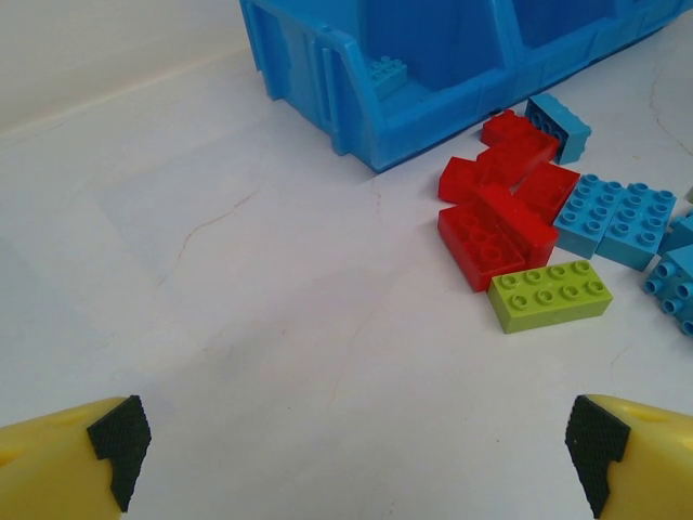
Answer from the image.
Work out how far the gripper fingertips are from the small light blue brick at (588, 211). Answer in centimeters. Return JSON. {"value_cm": 27.4}
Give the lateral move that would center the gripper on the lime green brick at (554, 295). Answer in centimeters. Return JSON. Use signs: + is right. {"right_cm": 12.3}
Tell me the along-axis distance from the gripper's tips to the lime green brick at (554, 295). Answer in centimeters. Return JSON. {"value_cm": 15.3}
